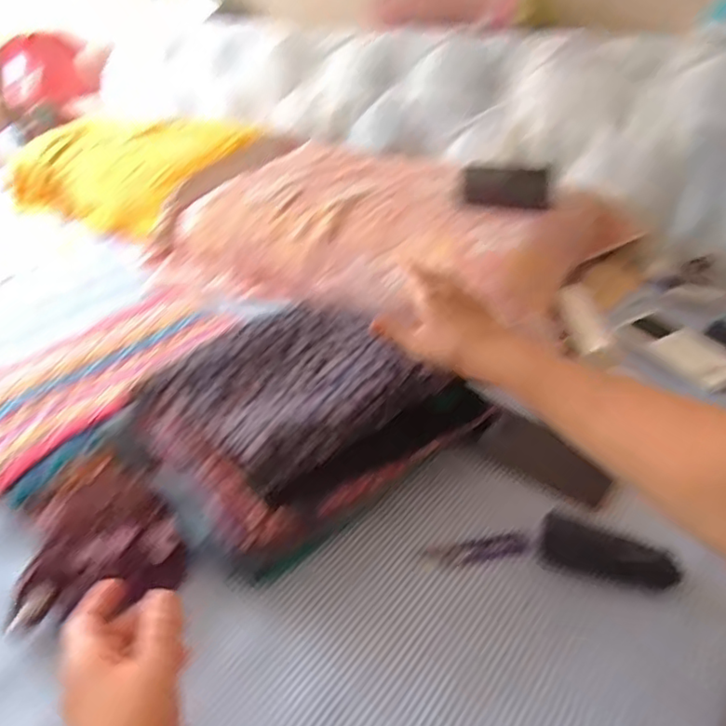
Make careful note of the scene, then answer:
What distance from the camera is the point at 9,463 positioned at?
55.4cm

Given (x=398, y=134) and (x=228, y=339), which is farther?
(x=398, y=134)

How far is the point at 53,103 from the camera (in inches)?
77.91

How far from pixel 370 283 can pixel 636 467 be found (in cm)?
52.7

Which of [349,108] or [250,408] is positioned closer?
[250,408]

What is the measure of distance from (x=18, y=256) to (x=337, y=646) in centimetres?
92.5

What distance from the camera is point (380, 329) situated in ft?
1.782

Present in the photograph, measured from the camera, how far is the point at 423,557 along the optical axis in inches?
21.16

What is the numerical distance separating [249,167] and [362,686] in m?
0.913

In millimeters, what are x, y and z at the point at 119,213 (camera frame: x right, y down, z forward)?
(-478, -293, 1183)

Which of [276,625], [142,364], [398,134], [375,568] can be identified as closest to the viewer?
[276,625]

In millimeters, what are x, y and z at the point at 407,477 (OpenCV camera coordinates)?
(42, 108, 572)

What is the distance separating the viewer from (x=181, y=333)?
0.744m

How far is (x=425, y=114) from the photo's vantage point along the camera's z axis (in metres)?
1.095

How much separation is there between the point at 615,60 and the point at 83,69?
5.556 ft

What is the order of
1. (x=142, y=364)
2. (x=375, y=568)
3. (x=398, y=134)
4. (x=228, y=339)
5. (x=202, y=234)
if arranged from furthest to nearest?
(x=398, y=134), (x=202, y=234), (x=142, y=364), (x=228, y=339), (x=375, y=568)

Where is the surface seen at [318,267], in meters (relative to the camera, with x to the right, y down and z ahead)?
(-0.064, -0.139, 0.875)

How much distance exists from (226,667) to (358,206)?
23.90 inches

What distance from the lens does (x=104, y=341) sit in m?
0.727

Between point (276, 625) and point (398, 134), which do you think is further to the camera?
point (398, 134)

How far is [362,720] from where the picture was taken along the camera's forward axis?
0.441 meters

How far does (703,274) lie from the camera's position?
859 mm

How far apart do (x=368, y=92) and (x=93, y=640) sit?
1.045 metres
